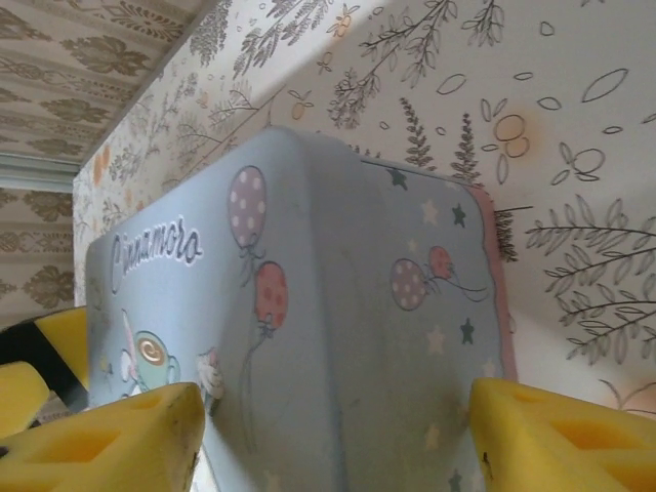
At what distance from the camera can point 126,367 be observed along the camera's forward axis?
13.6cm

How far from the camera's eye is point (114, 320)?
14.2 centimetres

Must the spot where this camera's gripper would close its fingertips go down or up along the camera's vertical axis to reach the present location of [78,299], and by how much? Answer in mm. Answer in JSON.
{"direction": "down", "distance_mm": 41}

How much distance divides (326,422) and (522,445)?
0.113 feet

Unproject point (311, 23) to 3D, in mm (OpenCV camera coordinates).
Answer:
(-9, -105, 187)

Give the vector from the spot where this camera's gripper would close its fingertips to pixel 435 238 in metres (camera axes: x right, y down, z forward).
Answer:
(0.024, -0.037, 0.004)

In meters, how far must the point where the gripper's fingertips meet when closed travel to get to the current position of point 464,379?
0.031

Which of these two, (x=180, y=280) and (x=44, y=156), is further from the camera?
(x=44, y=156)

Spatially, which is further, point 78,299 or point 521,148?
point 78,299

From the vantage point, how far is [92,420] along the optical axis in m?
0.073

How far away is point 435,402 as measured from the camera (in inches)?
3.27

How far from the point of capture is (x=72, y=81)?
413 millimetres

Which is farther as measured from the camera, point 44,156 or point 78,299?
point 44,156

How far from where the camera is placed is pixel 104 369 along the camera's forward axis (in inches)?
6.26

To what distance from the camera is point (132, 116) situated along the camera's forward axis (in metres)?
0.385

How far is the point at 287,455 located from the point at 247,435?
0.013 meters

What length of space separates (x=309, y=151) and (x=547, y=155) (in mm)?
77

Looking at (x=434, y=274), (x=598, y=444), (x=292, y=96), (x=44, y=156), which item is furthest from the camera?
(x=44, y=156)

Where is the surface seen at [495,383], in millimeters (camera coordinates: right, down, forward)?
(35, 29, 84)

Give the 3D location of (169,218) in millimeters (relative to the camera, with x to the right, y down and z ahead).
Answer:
(-42, -7, 104)

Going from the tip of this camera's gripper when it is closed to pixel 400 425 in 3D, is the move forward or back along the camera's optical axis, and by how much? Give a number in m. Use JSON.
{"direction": "back", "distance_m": 0.020}

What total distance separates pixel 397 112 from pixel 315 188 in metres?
0.095

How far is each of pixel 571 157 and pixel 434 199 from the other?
0.041m

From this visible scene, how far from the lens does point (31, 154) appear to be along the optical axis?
23.46 inches

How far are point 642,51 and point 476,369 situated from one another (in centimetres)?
8.7

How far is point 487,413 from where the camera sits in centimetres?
8.1

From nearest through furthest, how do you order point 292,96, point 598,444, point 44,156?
point 598,444 < point 292,96 < point 44,156
